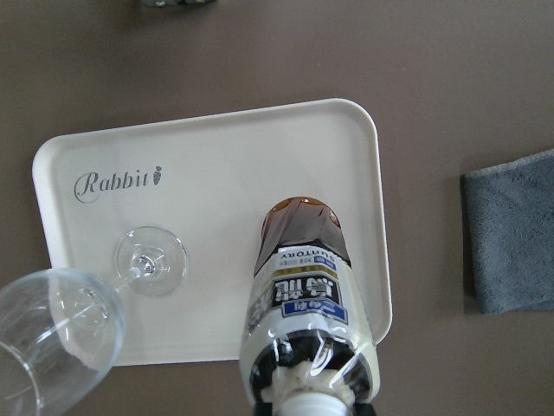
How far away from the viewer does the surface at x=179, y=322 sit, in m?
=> Approx. 0.380 metres.
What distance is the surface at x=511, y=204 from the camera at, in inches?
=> Approx. 13.0 inches.
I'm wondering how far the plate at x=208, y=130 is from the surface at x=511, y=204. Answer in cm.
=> Approx. 26.3 centimetres.
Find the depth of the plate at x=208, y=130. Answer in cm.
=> Approx. 35.1 centimetres.
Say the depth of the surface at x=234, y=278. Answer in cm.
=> Approx. 36.9 centimetres.
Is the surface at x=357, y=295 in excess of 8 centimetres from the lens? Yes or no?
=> Yes.
